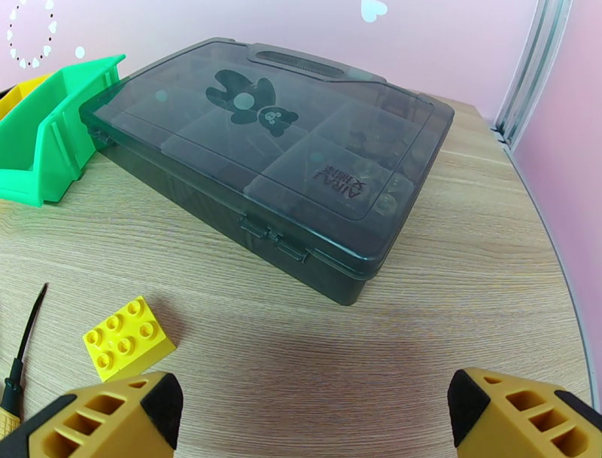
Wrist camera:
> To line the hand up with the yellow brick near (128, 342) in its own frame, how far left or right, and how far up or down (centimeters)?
left by 9.7 centimeters, down by 2.6 centimeters
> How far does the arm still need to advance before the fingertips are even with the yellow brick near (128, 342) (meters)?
0.039 meters
